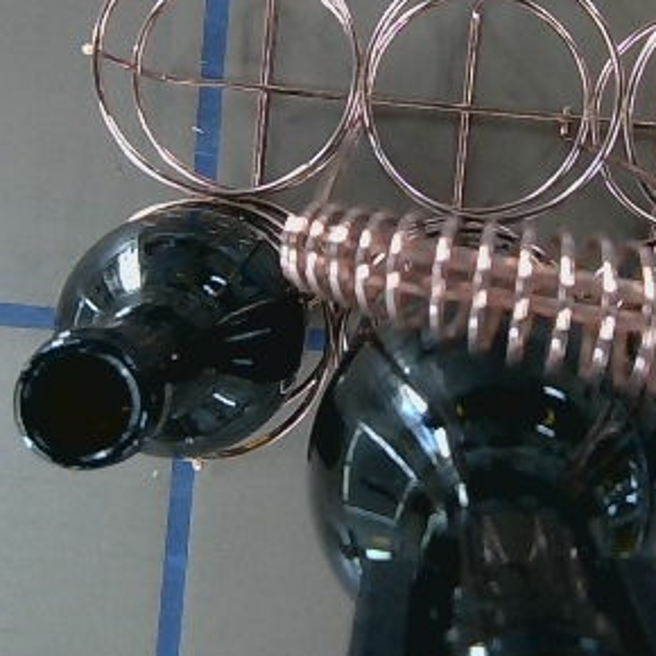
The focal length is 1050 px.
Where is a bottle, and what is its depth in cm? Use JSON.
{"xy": [175, 349], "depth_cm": 23.1}
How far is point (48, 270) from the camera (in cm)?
45.4
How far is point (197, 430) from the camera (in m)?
0.29
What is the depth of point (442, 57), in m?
0.45
